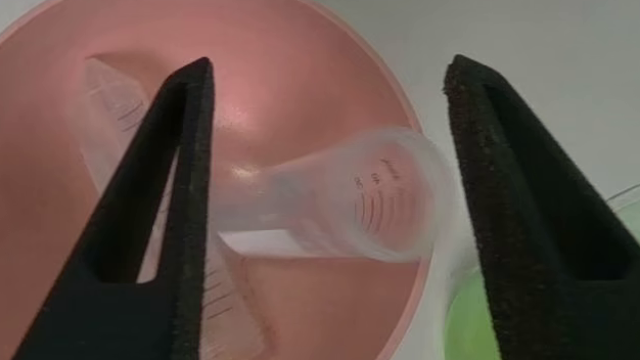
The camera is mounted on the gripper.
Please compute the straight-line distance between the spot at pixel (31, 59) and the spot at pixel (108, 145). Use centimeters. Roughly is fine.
About 4 cm.
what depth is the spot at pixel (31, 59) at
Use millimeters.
Looks like 209 mm.
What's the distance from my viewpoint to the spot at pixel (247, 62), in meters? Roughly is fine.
I'd estimate 0.24 m.
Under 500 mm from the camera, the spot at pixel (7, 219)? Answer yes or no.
Yes
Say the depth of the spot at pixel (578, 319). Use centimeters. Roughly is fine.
8 cm.
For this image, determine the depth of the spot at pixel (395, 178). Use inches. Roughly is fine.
Estimated at 8 in.
